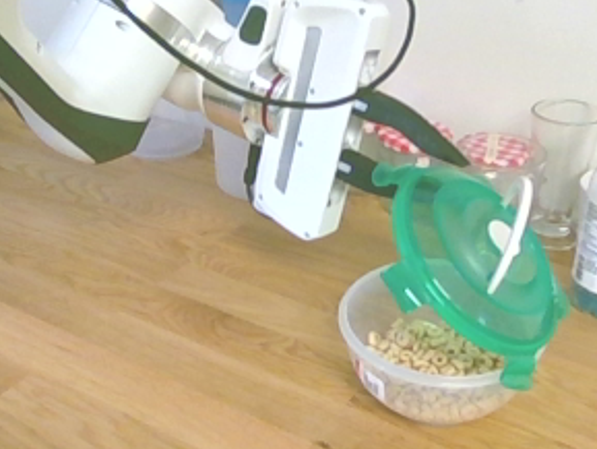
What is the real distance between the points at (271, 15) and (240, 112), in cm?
8.1
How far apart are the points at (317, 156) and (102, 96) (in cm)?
17.2
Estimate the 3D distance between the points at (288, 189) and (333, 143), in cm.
6.2
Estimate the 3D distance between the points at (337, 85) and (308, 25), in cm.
5.3
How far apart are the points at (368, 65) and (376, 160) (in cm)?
7.6
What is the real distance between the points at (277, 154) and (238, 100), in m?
0.057
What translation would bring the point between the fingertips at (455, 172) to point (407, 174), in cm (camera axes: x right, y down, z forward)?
-3.4, 0.1, 1.1
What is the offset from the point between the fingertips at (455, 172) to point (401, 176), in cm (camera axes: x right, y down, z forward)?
-3.9, 0.2, 1.4
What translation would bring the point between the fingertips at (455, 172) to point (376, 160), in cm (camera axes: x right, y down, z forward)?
-5.7, -1.1, 2.3
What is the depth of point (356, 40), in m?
0.602
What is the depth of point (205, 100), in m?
0.669
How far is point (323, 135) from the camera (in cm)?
63.9
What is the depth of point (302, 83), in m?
0.642
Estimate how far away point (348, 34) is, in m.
0.604
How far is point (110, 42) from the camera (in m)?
0.594
